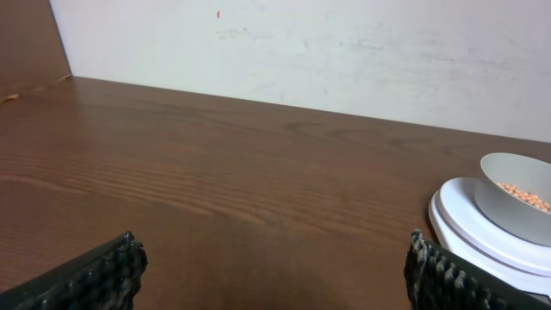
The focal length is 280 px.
[request] How much should the end effector move right or left, up or down, and forward or back to get to the scale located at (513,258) (m)? No need to be exact.
[reply] right: 0.23, down: 0.14, forward: 0.13
[request] Work out how far the bowl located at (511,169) is from the camera's viewpoint. (in m) No need to be exact. Just the number.
[reply] 0.34
[request] lateral delta fingertips to the bowl
(in m) No need to be exact.
[reply] right: 0.29
